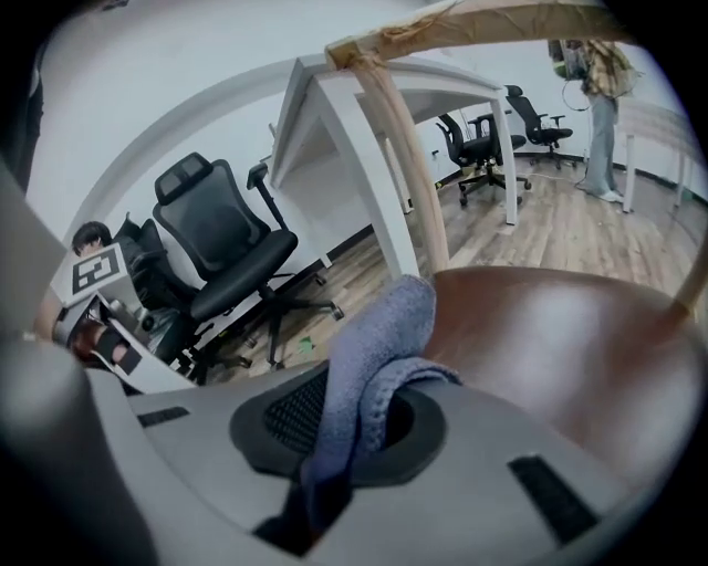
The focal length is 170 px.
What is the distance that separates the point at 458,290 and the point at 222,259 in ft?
3.459

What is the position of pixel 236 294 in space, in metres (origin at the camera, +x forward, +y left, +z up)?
(0.517, 0.379, -0.039)

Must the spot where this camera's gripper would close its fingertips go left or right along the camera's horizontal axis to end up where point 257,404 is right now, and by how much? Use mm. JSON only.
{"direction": "left", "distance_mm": 29}

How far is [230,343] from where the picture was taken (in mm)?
1073

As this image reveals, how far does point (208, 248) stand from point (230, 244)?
4.93 inches

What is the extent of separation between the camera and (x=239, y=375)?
2.612ft

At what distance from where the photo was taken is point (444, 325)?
5.20 inches

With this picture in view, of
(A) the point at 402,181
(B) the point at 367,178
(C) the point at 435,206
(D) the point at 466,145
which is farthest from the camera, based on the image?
(A) the point at 402,181

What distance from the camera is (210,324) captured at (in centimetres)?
82.6

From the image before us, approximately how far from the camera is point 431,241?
169 mm

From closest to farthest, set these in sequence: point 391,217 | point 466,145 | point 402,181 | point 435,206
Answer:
point 435,206 → point 391,217 → point 466,145 → point 402,181

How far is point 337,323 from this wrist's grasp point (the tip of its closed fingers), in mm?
702

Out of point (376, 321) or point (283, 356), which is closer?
point (376, 321)

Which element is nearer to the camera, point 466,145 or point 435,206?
point 435,206

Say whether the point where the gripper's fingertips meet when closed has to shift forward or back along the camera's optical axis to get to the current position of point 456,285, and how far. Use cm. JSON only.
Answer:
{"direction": "forward", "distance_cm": 5.1}

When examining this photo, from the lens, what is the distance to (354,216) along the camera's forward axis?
4.217 ft

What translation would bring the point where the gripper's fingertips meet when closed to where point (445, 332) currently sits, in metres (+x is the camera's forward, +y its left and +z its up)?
(0.021, -0.091, 0.011)

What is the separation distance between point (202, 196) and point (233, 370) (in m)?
1.028

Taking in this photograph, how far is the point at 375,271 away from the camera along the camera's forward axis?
0.977 metres

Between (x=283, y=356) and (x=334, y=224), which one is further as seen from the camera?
(x=334, y=224)

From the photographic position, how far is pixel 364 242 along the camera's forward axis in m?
1.342

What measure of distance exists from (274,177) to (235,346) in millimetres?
1122

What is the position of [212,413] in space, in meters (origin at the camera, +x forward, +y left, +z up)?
(0.041, 0.048, -0.048)

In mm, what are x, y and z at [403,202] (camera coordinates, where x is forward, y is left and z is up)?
(1390, -516, 730)

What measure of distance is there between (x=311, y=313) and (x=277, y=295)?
217 millimetres

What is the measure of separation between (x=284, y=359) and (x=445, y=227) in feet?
4.093

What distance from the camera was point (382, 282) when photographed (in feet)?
2.882
